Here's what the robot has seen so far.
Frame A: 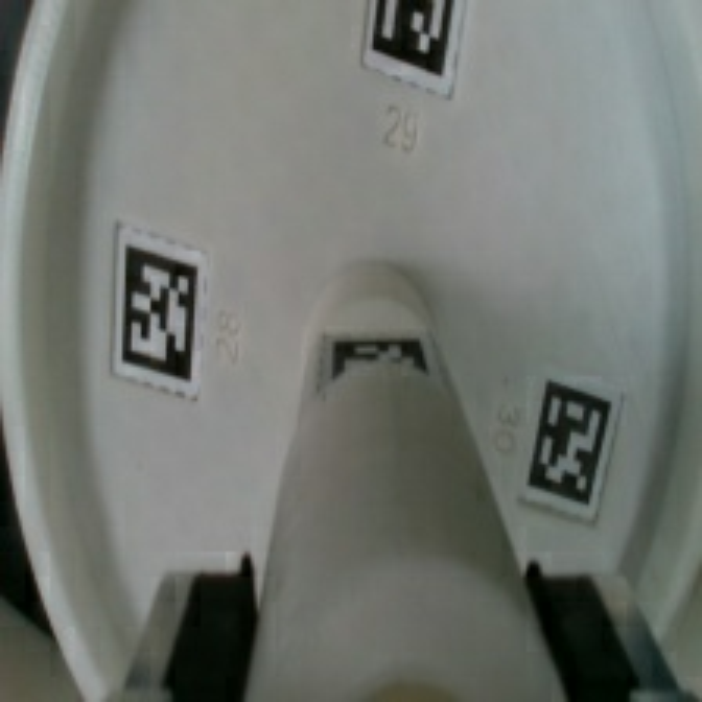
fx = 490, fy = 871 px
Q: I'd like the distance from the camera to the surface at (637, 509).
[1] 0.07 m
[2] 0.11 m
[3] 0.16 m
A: [3]
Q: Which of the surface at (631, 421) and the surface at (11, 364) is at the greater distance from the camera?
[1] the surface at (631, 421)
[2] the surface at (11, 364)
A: [1]
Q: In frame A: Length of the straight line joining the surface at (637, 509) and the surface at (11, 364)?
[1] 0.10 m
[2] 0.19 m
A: [2]
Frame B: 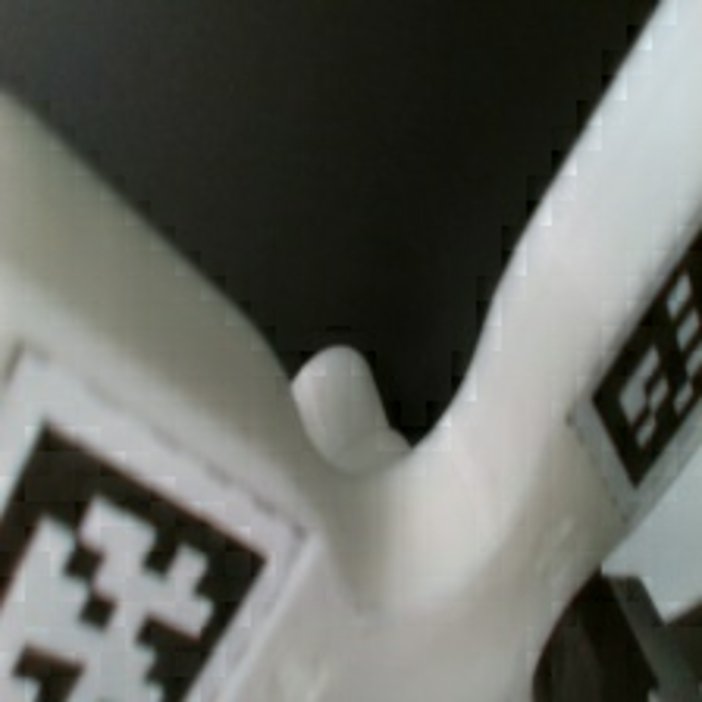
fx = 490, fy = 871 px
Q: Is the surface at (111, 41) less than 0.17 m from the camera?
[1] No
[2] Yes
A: [2]
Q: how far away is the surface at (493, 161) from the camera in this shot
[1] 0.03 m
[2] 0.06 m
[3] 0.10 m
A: [3]
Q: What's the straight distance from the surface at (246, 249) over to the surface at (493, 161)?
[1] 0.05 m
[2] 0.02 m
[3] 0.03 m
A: [1]
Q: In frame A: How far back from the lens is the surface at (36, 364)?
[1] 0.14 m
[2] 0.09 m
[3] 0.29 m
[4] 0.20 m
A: [1]
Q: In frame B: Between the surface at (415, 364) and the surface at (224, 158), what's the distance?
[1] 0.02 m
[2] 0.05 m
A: [2]
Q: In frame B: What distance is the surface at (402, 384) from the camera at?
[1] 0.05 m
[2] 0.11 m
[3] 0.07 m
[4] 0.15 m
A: [2]
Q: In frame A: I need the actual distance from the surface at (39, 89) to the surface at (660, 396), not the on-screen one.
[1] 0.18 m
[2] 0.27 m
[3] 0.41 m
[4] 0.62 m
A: [1]
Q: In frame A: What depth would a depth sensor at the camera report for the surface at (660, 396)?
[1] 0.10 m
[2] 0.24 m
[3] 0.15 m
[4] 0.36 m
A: [3]
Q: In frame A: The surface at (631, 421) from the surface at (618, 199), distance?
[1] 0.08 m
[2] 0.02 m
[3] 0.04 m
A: [3]
